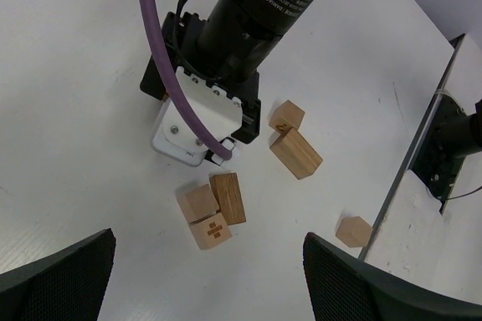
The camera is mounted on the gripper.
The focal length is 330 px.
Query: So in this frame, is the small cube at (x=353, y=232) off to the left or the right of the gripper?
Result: Right
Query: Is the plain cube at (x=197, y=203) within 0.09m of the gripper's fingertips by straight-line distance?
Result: No
